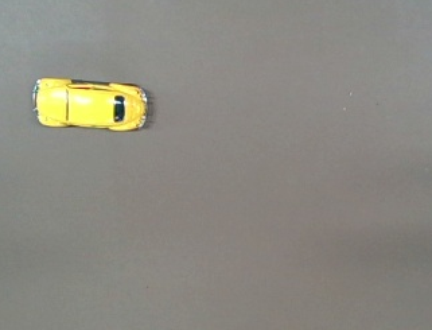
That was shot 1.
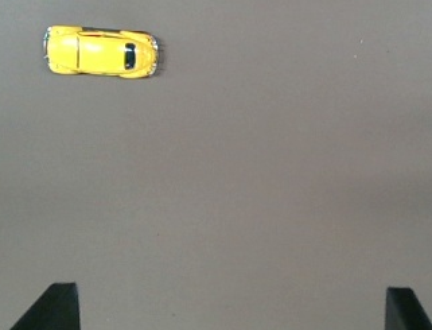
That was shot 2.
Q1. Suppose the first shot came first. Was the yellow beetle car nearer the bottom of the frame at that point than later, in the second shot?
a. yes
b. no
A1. a

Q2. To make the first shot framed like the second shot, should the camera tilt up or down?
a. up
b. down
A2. b

